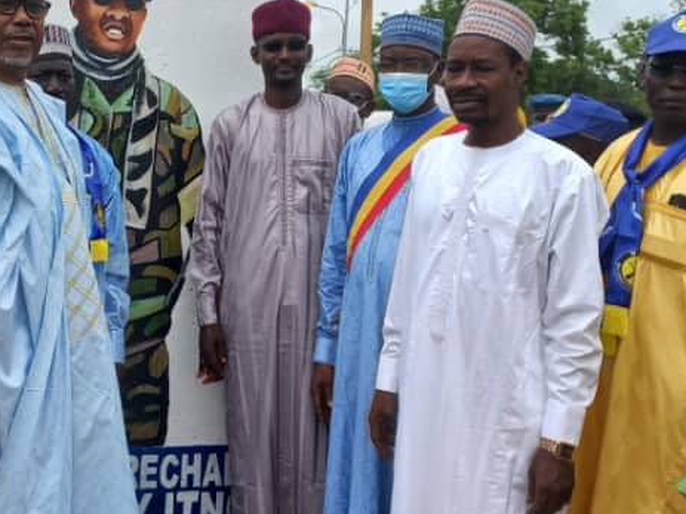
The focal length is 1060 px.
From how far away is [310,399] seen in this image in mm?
3940

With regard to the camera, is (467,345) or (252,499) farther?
(252,499)

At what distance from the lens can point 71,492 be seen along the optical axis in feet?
9.01

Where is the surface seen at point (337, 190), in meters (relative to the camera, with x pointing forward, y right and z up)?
(3.74, -0.03, 0.24)

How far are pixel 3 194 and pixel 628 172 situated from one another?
1.80 metres

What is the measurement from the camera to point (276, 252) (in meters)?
3.90

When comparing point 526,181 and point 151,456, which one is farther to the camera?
point 151,456

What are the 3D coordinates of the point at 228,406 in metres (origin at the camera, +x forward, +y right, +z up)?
(4.06, -0.44, -0.57)

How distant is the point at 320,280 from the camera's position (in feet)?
12.3

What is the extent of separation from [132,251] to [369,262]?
3.31 ft

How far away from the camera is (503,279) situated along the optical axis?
2848 mm

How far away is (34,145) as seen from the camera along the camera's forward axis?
272 centimetres

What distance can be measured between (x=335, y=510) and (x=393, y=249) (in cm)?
90

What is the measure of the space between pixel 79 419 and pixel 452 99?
52.0 inches

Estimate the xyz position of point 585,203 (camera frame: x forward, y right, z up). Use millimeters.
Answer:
(2829, 609, 142)

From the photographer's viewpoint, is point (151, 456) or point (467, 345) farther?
point (151, 456)

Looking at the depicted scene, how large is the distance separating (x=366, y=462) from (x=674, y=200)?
1.25 metres

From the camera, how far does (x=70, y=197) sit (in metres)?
2.84

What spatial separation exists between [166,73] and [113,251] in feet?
3.77

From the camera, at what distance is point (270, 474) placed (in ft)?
13.1

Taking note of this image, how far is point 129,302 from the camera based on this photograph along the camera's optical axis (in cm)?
361
